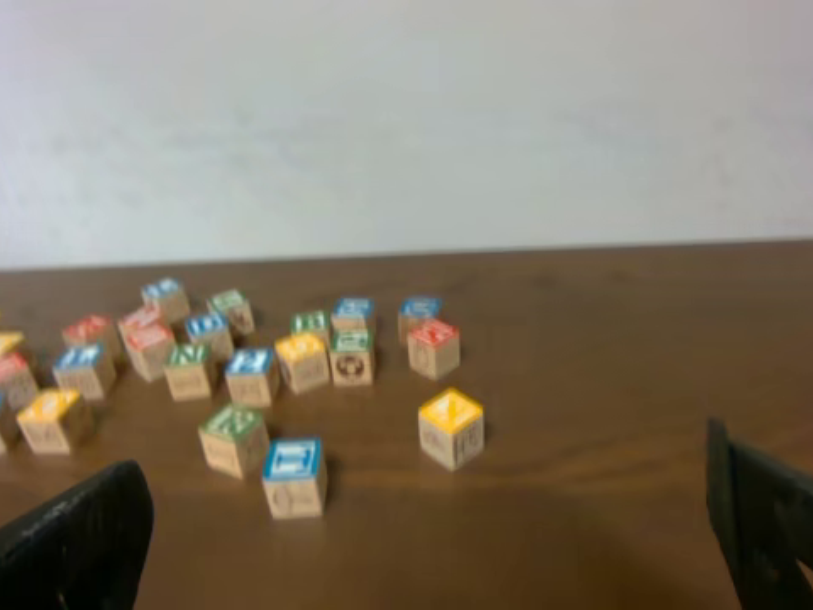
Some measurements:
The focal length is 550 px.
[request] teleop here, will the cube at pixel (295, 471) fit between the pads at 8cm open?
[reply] yes
